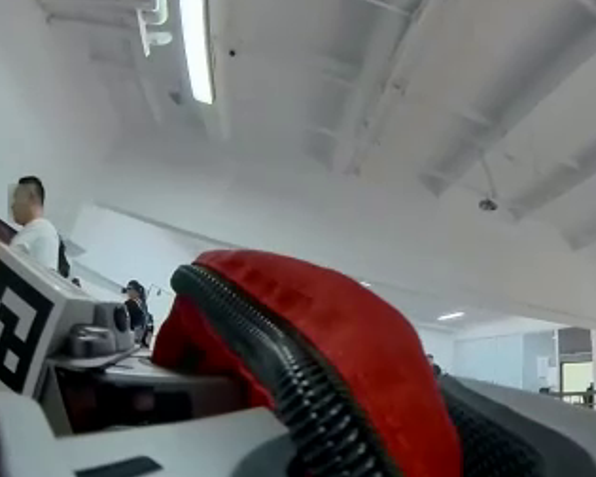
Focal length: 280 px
the spot at pixel column 538, row 46 distance from the spot at pixel column 184, row 163 (m) = 4.0
the spot at pixel column 436, row 167 depth estimate (m) = 3.4
shallower of the spot at pixel column 538, row 46 and the spot at pixel column 513, row 175 = spot at pixel column 538, row 46
the spot at pixel column 559, row 148 depth value (m) = 2.3
measured depth of the spot at pixel column 470, row 226 (m) = 3.6
